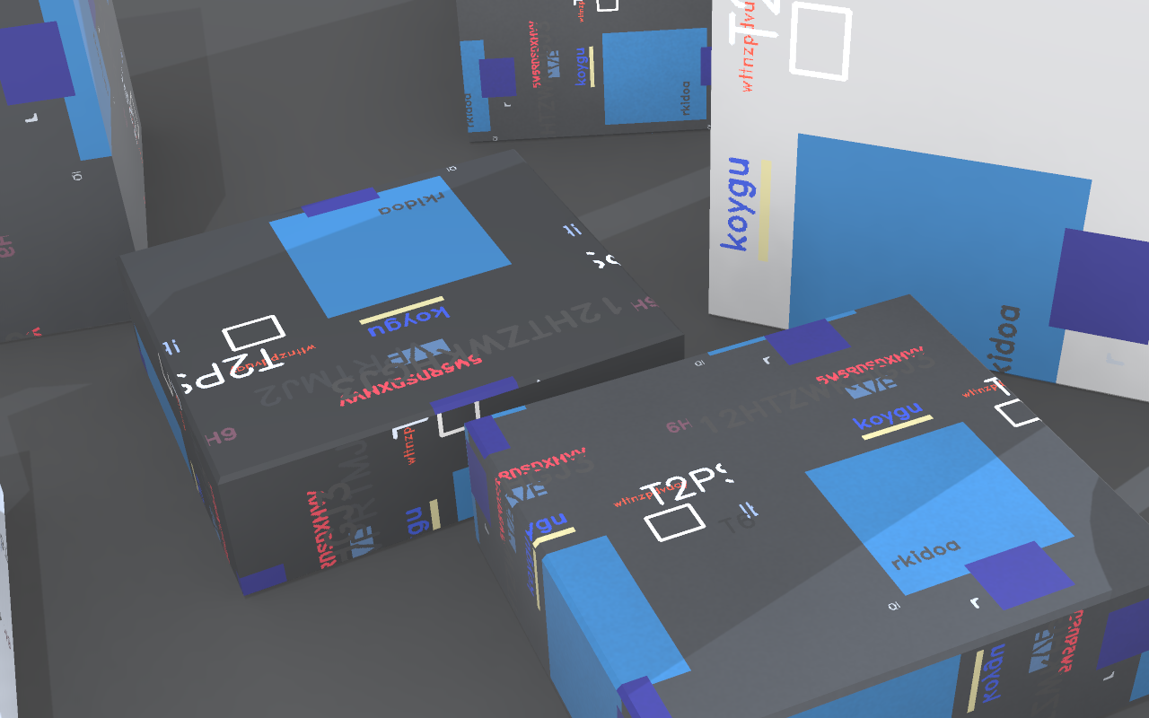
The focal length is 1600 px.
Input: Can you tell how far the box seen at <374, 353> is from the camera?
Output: Approximately 276 mm.
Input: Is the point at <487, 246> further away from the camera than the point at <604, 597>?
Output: Yes.
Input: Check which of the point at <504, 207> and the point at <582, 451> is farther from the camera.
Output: The point at <504, 207> is further away.
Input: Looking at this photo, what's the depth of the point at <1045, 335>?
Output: Roughly 297 mm from the viewpoint.
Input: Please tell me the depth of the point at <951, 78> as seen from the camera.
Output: 275 mm from the camera.
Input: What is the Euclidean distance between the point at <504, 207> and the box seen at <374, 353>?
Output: My estimate is 50 mm.
